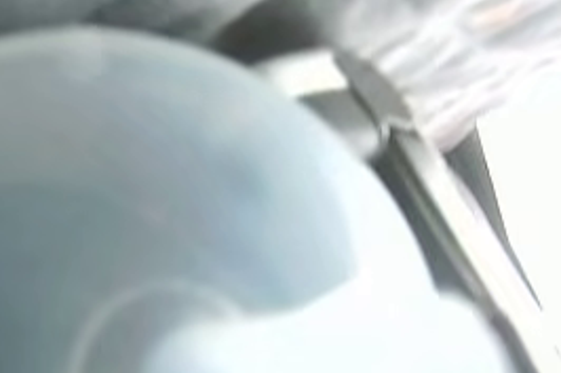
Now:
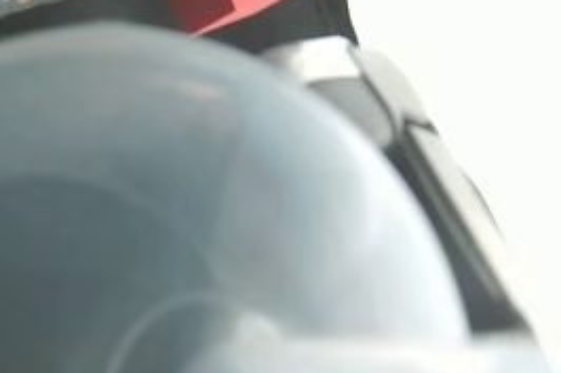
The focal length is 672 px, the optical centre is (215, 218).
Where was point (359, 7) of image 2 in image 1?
[518, 236]
